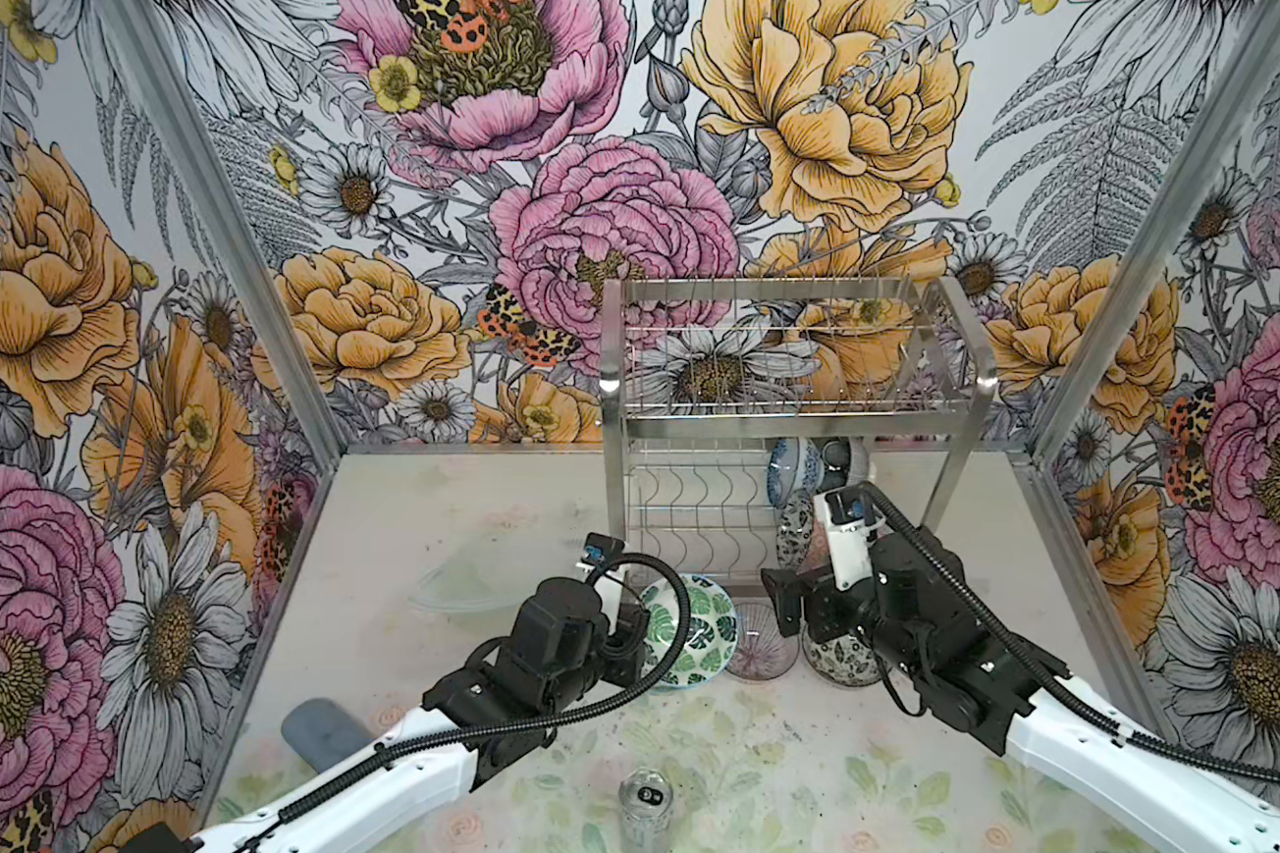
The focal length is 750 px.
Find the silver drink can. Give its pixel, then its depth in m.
(646, 795), 0.728 m
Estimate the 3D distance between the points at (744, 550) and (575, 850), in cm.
44.4
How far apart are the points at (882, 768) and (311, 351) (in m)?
0.98
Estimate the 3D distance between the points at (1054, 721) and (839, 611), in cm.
21.2
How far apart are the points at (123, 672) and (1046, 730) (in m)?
0.87
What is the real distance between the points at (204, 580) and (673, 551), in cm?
59.5
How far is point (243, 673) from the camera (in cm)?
101.1
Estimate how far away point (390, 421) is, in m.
1.22
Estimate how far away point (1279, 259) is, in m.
0.81
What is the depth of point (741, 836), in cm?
84.6
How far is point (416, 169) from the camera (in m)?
0.91
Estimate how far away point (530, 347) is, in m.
1.12
